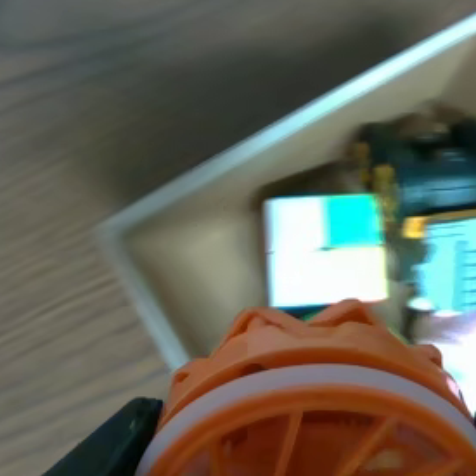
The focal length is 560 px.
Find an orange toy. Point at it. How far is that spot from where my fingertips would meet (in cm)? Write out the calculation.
Where the fingertips would meet: at (302, 430), depth ≈ 9.5 cm
Orange toy: at (315, 447), depth ≈ 7.3 cm
Ahead = object depth − fingertip depth = 7.3 − 9.5 = -2.2 cm
Right of the fingertips ≈ 0.2 cm
Down from the fingertips ≈ -0.6 cm
Distance = √(ahead² + right² + down²) = √((-2.2)² + 0.2² + (-0.6)²) = 2.3 cm
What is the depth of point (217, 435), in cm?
7.0
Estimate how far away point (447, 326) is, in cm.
26.1
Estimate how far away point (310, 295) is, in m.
0.247
